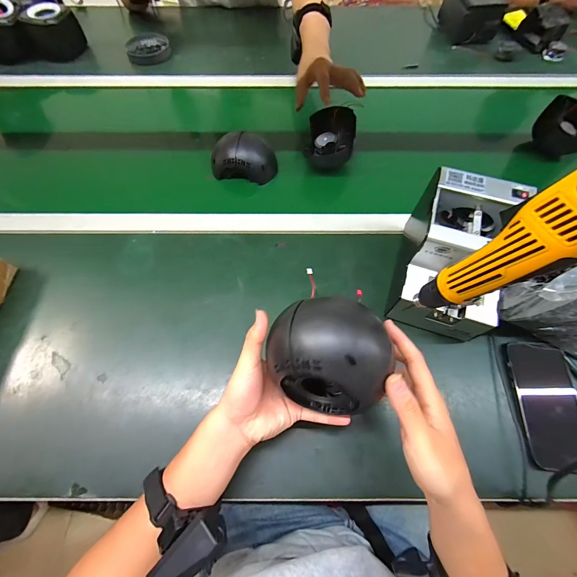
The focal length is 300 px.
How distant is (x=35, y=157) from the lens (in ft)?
2.904

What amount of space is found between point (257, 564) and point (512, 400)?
397mm

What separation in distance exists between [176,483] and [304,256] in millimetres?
350

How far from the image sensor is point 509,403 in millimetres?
398

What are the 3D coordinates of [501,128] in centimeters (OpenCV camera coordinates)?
(104.1, -78.1, 144.2)

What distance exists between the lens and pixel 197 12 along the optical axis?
0.938 metres

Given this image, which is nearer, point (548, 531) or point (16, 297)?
point (16, 297)

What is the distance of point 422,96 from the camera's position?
1.680 m

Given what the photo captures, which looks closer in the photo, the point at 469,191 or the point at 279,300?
the point at 469,191

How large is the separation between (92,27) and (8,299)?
91.7cm

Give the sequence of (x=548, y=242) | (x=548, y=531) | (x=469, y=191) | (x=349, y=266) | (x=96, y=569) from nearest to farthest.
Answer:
(x=548, y=242) → (x=96, y=569) → (x=469, y=191) → (x=349, y=266) → (x=548, y=531)

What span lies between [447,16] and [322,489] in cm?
118.9

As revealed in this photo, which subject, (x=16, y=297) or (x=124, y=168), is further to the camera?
(x=124, y=168)

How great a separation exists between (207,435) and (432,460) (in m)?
0.213

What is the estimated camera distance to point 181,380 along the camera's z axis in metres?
0.420

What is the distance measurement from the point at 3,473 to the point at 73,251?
0.329m

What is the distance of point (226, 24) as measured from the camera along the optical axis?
3.030 ft

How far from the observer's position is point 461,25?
790mm

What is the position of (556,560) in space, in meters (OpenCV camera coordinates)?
(0.825, 0.836, 0.909)

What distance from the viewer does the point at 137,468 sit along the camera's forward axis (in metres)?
0.375

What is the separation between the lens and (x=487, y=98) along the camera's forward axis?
1.449m

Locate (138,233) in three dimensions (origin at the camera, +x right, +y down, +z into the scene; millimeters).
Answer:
(-269, -99, 528)

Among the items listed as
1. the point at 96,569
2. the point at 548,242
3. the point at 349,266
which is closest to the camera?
the point at 548,242
